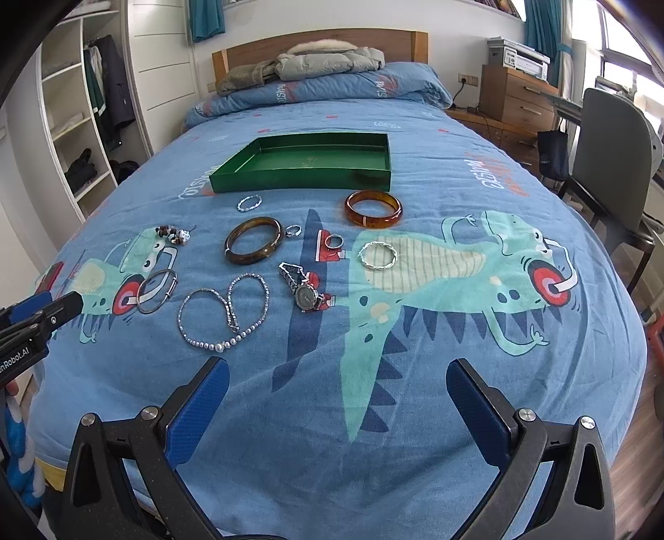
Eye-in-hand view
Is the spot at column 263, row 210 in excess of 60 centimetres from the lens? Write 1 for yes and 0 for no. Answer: 0
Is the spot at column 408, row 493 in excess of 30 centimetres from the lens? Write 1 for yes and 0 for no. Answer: 0
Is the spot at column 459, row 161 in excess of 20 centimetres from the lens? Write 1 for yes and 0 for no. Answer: 1
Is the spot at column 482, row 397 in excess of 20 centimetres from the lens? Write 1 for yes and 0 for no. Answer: 0
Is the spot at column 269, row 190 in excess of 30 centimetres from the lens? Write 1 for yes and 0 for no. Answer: 1
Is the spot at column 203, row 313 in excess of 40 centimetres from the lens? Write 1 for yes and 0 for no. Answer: 0
